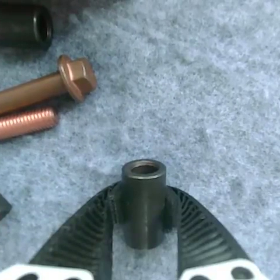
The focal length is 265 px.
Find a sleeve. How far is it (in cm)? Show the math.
Location: (142, 199)
Edges: (141, 159), (141, 249)
Span in pixels = 249 - 159 = 90 px
Real span: about 3.7 cm
Depth = focal length * real span / span in pixels = 265 * 3.7 / 90 = 10.9 cm
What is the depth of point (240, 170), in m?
0.13
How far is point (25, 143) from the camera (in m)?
0.13
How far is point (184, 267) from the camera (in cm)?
8.0
